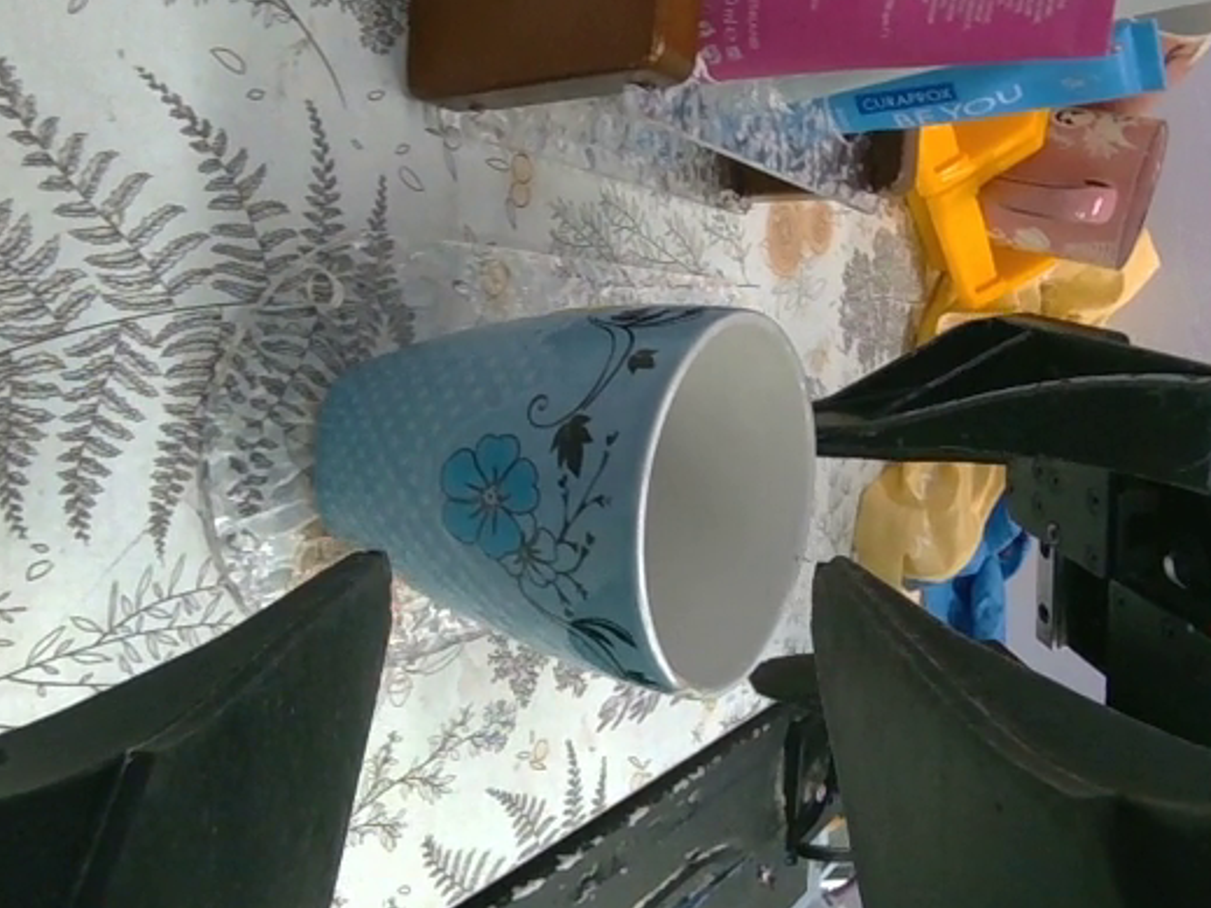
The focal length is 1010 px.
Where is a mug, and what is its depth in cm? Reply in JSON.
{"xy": [565, 454], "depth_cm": 19.0}
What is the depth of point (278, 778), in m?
0.099
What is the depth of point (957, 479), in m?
0.621
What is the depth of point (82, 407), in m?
0.201
